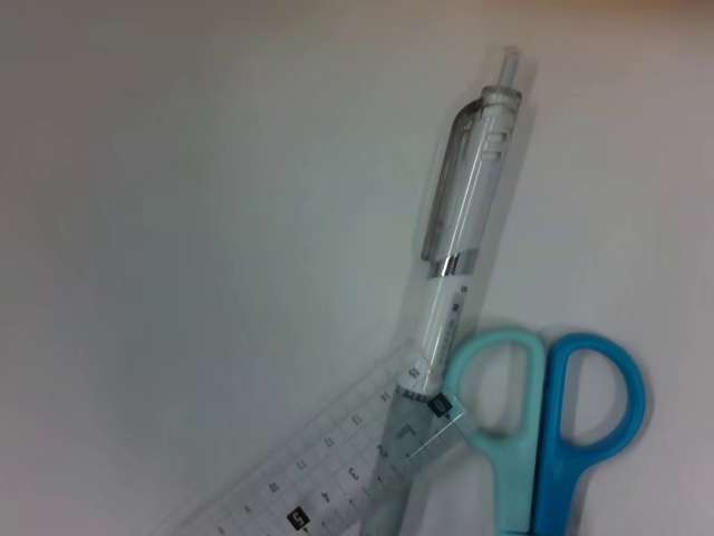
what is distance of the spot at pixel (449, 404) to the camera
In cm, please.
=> 17.4 cm
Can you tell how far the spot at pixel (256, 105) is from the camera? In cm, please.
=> 19.1 cm
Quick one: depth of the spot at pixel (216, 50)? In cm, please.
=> 19.2 cm
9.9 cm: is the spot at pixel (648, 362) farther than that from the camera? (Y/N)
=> Y
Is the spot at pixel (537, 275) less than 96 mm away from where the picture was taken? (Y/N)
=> N
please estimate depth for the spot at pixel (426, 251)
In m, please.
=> 0.181 m
